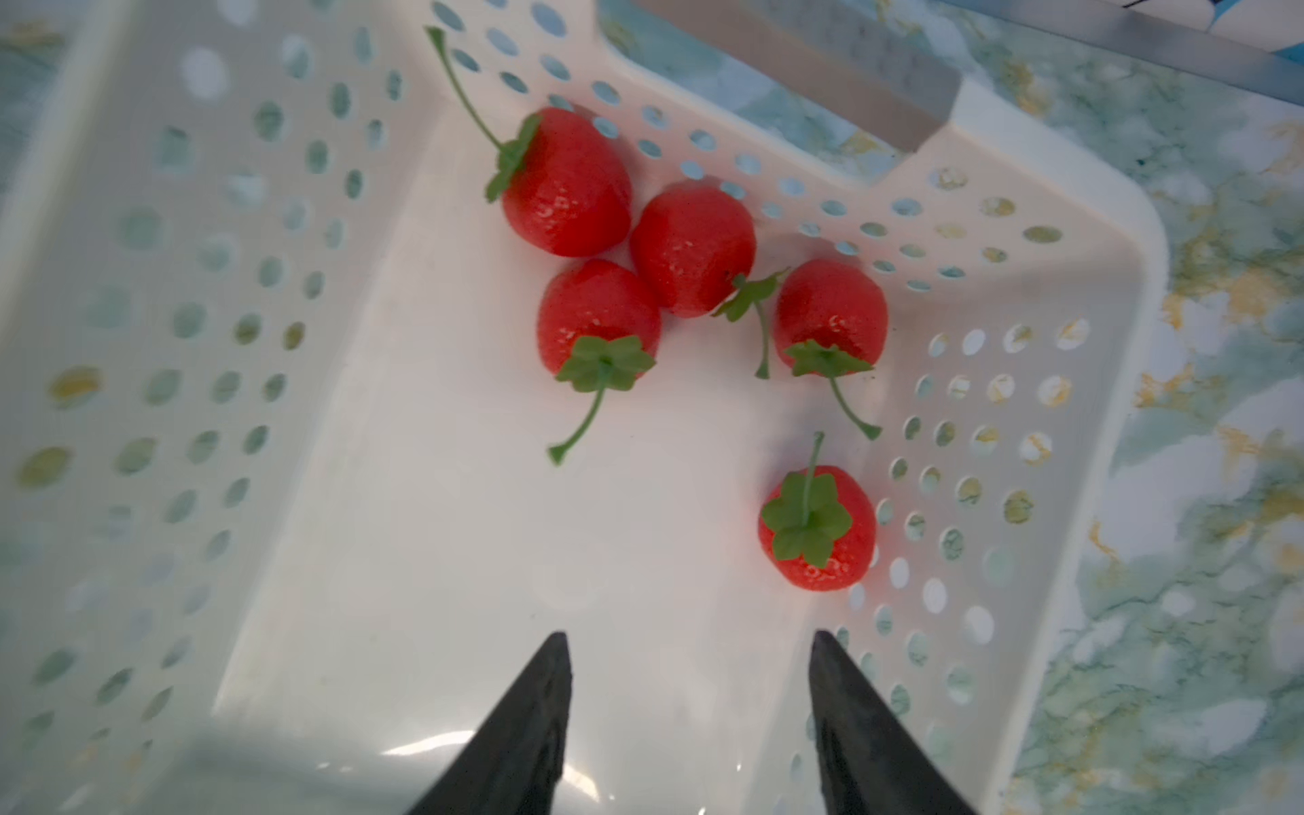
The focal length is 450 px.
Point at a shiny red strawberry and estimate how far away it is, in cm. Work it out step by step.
Pixel: (695, 233)
Endpoints: (652, 287), (735, 200)
Size in pixels = √((735 - 652)² + (287 - 200)²) = 120 px
Real size ≈ 3.6 cm
Depth = focal length × real size / size in pixels = 450 × 3.6 / 120 = 13.5 cm
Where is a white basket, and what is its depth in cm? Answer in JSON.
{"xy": [305, 694], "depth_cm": 15.2}
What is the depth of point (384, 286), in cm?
15.3
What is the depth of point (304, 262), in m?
0.125
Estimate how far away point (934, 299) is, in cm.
16.2
